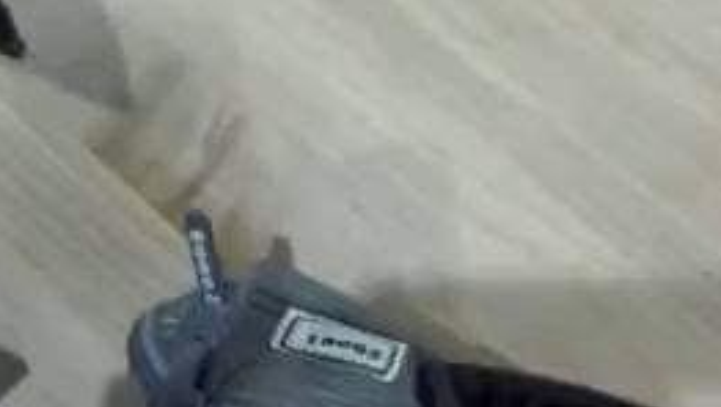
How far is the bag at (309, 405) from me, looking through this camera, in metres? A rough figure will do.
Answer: 0.25 meters
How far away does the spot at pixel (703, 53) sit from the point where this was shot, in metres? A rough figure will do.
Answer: 0.35 meters
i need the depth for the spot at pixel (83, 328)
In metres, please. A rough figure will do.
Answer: 0.35 meters
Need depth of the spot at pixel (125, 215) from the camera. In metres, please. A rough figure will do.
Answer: 0.35 meters
